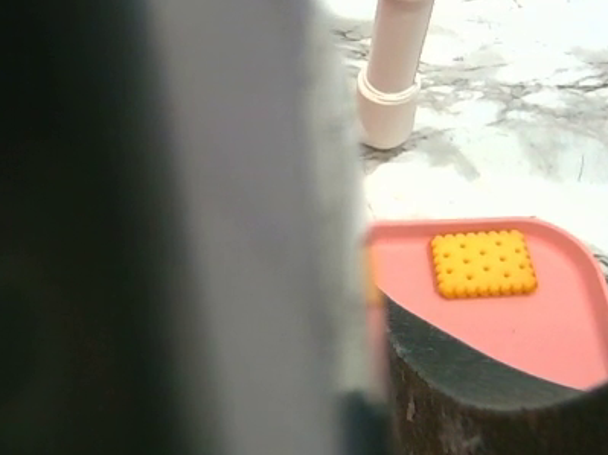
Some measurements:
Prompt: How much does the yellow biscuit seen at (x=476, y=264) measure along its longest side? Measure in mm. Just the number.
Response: 47

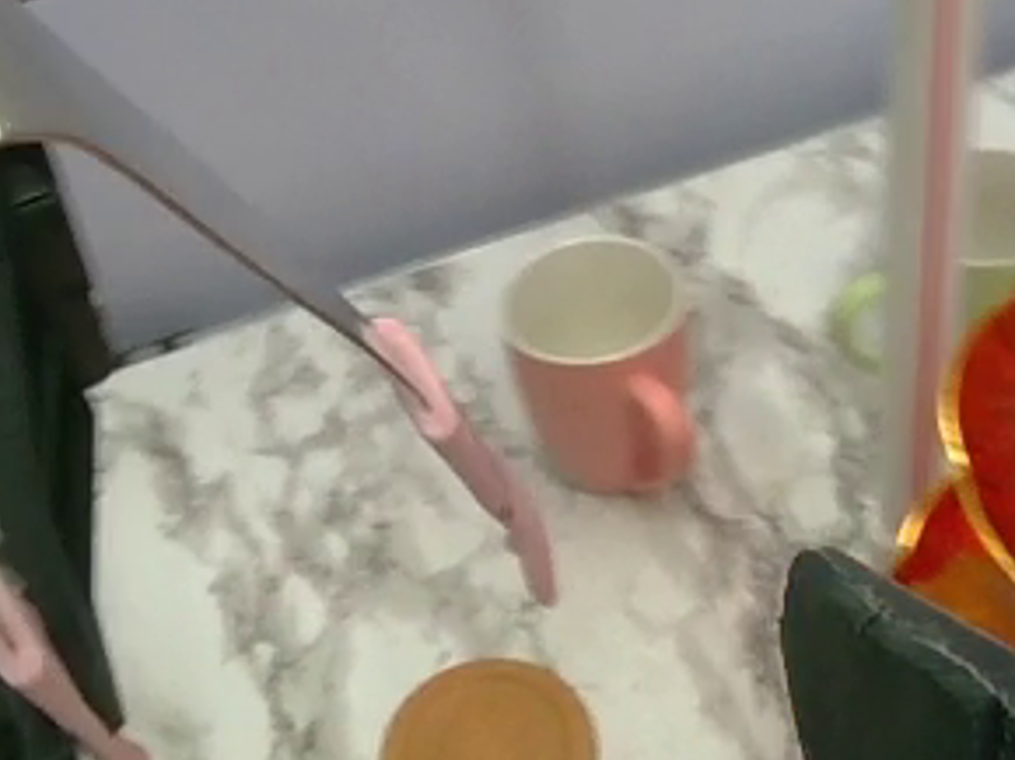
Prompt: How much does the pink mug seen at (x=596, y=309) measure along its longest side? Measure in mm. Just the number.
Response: 117

